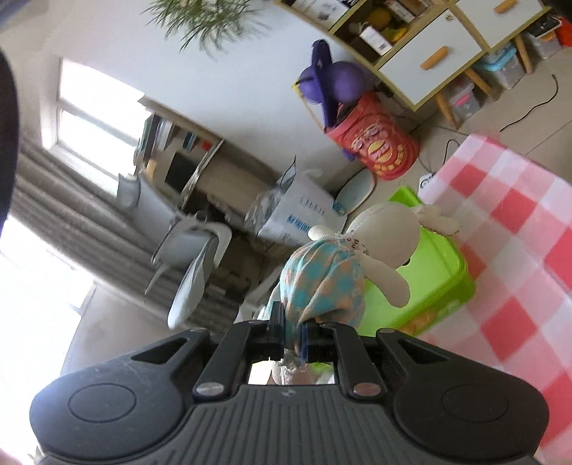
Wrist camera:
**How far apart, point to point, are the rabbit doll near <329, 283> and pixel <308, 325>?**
2.4 cm

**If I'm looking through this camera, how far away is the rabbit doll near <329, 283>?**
11.5 cm

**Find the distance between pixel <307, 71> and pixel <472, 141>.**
70.2 cm

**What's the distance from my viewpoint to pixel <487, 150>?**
31.7 cm

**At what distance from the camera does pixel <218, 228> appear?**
126.4 cm

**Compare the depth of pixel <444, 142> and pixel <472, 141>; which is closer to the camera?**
Pixel <472, 141>

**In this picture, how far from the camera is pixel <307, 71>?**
81.7 cm

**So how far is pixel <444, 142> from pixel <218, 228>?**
107.2 cm

